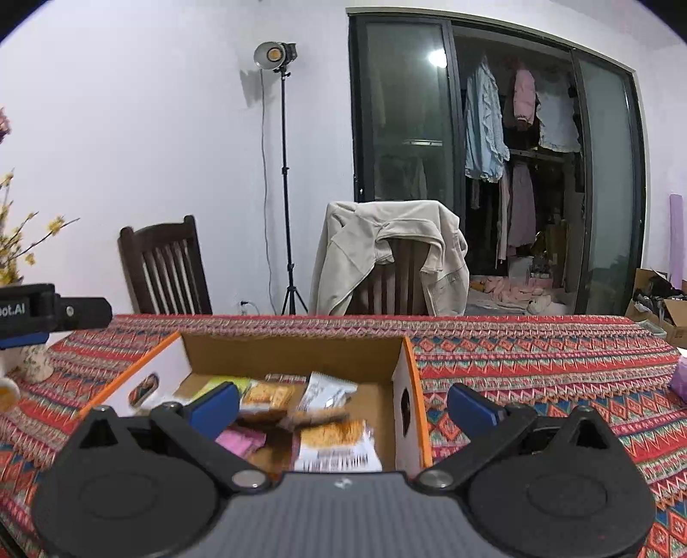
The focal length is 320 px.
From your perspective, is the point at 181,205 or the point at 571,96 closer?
the point at 181,205

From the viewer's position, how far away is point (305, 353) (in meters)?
0.416

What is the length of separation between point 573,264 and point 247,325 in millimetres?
3668

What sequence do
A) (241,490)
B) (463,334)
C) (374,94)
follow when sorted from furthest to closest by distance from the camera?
(374,94) > (463,334) > (241,490)

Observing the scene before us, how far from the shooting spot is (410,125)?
5.770 ft

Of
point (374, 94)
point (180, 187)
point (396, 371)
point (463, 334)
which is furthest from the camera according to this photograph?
point (374, 94)

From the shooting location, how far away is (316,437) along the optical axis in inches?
9.71

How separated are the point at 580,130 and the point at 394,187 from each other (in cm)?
204.6

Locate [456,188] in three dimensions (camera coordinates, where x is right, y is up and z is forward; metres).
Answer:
(0.690, 0.753, 1.797)

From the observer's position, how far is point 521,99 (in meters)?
1.844

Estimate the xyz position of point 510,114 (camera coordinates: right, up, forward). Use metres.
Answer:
(1.391, 1.643, 2.048)

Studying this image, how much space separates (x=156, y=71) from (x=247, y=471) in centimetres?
129.9

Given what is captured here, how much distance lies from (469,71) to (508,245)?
1.796 m

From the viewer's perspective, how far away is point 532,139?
2.310 meters

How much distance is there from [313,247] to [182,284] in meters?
0.940

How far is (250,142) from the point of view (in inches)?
60.27

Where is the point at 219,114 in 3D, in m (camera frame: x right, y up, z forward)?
(-0.602, 0.934, 1.232)

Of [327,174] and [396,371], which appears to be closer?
[396,371]

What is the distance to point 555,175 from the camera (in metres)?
2.898

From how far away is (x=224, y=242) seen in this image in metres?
1.394

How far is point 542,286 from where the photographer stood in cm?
323.8

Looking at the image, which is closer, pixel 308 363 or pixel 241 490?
pixel 241 490

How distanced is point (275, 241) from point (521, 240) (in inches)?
102.40
